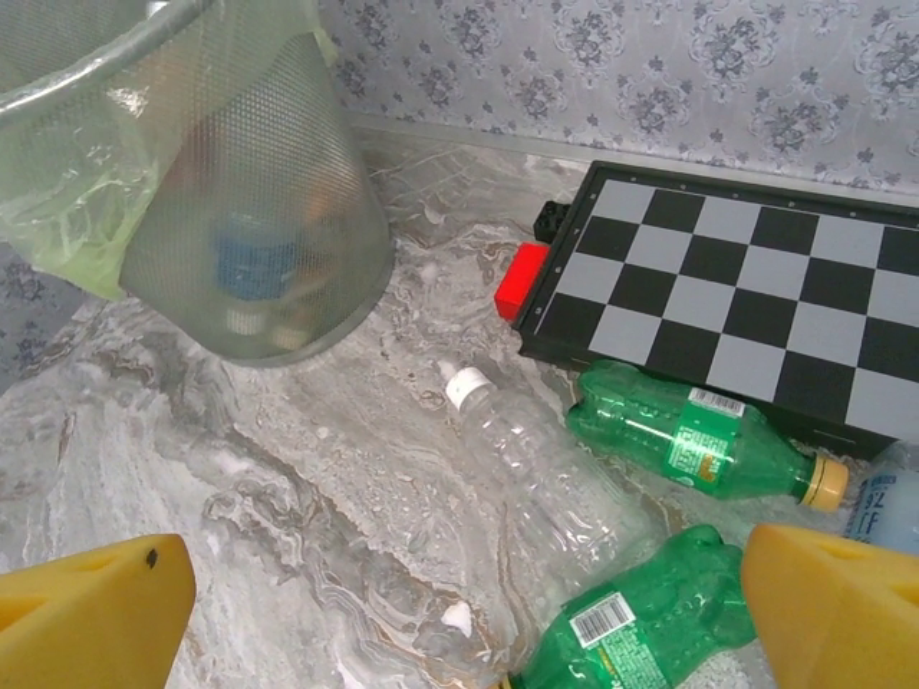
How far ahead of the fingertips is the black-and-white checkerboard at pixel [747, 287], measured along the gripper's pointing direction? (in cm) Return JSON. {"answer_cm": 29.8}
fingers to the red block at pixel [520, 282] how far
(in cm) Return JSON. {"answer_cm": 36.7}
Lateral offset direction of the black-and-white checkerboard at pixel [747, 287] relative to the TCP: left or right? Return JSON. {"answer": "right"}
